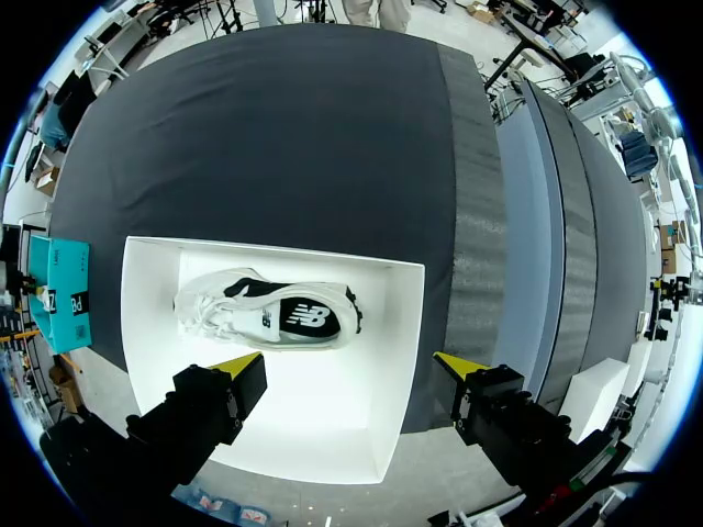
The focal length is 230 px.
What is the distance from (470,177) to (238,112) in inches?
18.74

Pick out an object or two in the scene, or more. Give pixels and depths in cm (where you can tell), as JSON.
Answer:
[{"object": "pale laced sneaker", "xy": [269, 313], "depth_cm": 26.5}, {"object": "smooth white cardboard shoebox", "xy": [148, 318]}]

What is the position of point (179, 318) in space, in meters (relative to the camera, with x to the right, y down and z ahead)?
(-0.265, 0.078, 0.285)

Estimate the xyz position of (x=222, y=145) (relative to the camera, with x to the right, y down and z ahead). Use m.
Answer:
(-0.241, -0.234, 0.346)

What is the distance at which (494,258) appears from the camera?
0.382 metres

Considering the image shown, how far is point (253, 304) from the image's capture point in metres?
0.261

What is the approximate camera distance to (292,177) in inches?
13.97

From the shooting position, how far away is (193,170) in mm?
341

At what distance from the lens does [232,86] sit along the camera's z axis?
0.346 metres

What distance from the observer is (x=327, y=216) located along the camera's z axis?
35.8 cm

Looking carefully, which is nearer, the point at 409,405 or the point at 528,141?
the point at 409,405

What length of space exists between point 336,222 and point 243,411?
314 millimetres

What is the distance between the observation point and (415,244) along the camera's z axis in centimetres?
36.7

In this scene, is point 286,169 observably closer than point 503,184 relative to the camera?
Yes

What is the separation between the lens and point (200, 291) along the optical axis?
28.4 centimetres

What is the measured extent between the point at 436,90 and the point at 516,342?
68.4 cm

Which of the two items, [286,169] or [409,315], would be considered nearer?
[409,315]

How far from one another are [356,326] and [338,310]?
0.092ft
